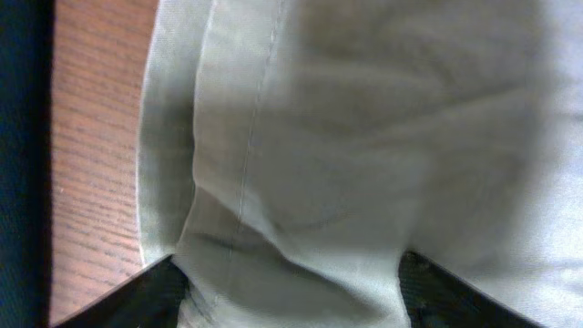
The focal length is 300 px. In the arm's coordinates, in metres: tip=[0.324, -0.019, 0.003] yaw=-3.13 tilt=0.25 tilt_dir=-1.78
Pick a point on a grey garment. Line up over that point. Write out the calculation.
Grey garment: at (387, 127)
Where the gripper would land: (289, 248)
Error right in the picture: about 0.033 m
Error up in the picture: about 0.046 m
Picture right, in the arm's axes = (cos(yaw), sin(yaw)) = (cos(-3.13), sin(-3.13)) = (-1.000, -0.012)
Picture up, in the arm's axes = (-sin(yaw), cos(yaw)) = (0.012, -1.000)
Move = error right * picture right + error up * picture up = 0.033 * (-1.000, -0.012) + 0.046 * (0.012, -1.000) = (-0.032, -0.046) m
Target = tip + move = (0.324, -0.019) + (-0.032, -0.046) = (0.292, -0.065) m
Distance to move = sqrt((-0.032)^2 + (-0.046)^2) = 0.056 m
Lined up before the move (within 0.02 m)? 0.056 >= 0.02, so no
